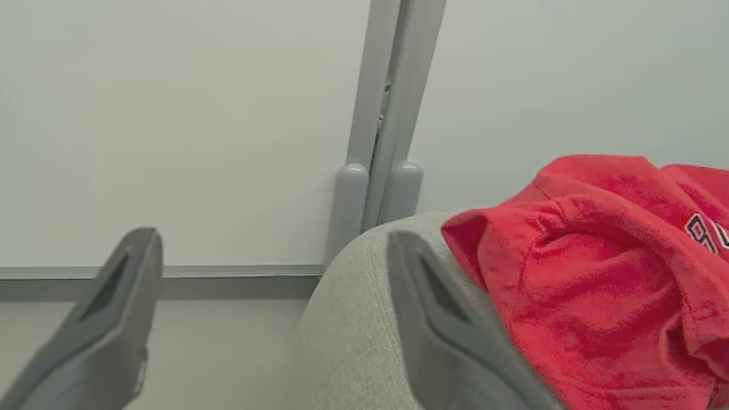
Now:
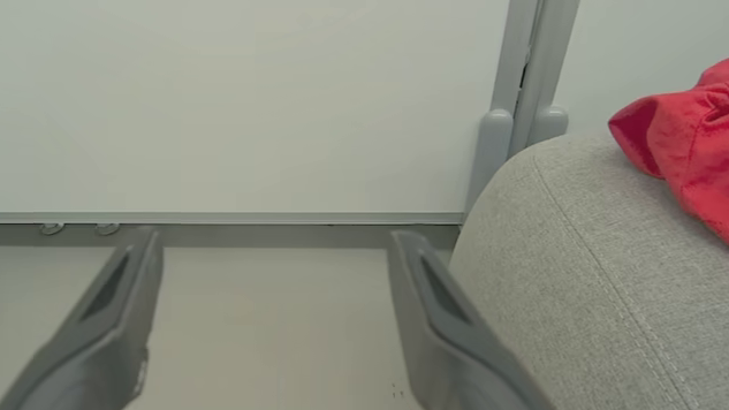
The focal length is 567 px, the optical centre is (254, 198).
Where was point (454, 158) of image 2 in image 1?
[310, 210]
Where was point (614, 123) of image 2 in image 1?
[446, 230]
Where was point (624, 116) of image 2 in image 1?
[456, 224]
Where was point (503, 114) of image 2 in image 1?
[359, 169]
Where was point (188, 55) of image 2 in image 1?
[10, 95]
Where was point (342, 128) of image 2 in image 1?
[192, 178]
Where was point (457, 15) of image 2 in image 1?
[309, 66]
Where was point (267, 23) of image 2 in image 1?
[103, 64]
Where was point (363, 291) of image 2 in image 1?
[216, 352]
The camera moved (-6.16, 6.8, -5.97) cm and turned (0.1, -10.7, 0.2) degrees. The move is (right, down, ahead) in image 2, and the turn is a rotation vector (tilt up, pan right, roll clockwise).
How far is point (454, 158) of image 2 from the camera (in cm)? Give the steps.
Same point in image 1: (310, 210)
Lens distortion: small
Without the rotation = (310, 210) rotated by (-0.1, 10.7, -0.2) degrees = (420, 211)
Disparity in y = 211 − 158 = 53 px
Pixels from centre = 211 − 198 = 13 px
Depth = (focal length × move down − pixels from centre × move ahead) / disparity = (567 × 6.8 − 13 × (-5.97)) / 53 = (3855.6 − (-77.61)) / 53 = 3933.21 / 53 = 74.2 cm
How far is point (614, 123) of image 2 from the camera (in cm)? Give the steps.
Same point in image 1: (446, 230)
Lens distortion: small
Without the rotation = (446, 230) rotated by (-0.1, 10.7, -0.2) degrees = (574, 233)
Disparity in y = 233 − 123 = 110 px
Pixels from centre = 233 − 198 = 35 px
Depth = (focal length × move down − pixels from centre × move ahead) / disparity = (567 × 6.8 − 35 × (-5.97)) / 110 = (3855.6 − (-208.95)) / 110 = 4064.55 / 110 = 37.0 cm
